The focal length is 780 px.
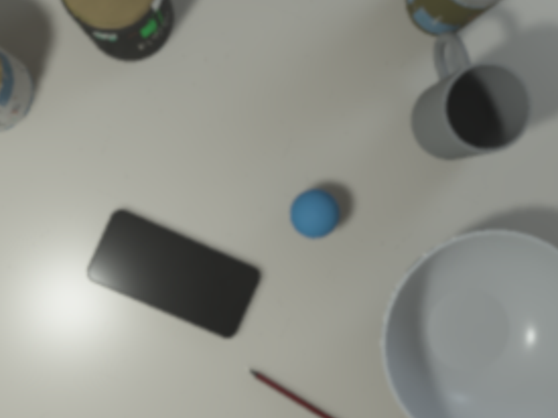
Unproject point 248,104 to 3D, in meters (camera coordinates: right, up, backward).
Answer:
(-0.028, 0.097, -0.730)

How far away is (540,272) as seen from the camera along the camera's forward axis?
71.4 centimetres

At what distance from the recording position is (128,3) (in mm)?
581

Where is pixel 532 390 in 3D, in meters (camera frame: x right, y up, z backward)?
(0.234, -0.168, -0.722)

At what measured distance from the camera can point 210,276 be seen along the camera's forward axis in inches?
28.38

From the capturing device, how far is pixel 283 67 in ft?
2.40

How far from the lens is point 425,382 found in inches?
28.60

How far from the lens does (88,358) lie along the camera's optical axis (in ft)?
2.37

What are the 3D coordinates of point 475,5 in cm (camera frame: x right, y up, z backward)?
(15.5, 16.1, -62.2)

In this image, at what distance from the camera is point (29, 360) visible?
2.358 ft

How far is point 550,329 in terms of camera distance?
727 millimetres

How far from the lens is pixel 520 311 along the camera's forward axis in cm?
74.1
